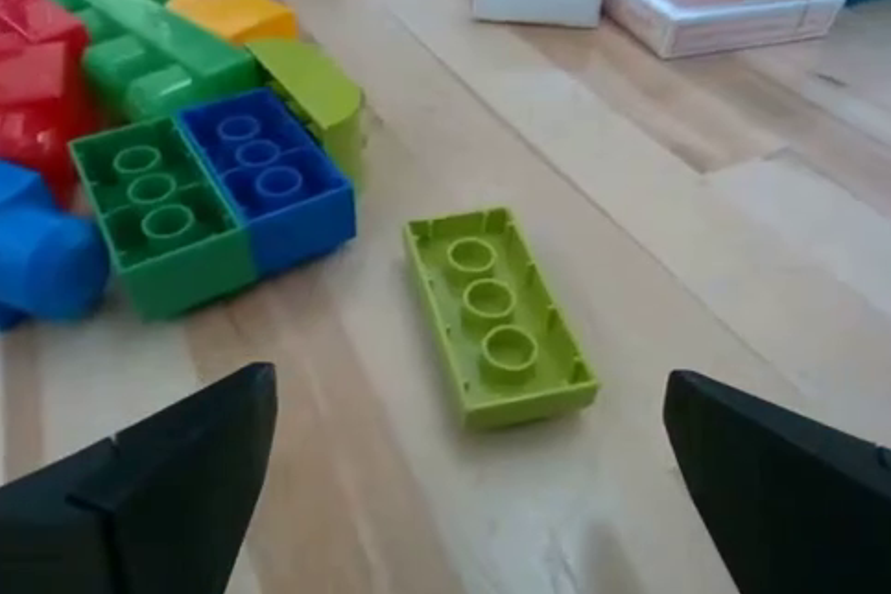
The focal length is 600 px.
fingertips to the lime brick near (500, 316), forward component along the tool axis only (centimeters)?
around 4.4 cm
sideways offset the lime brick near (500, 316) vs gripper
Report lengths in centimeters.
right by 1.1 cm
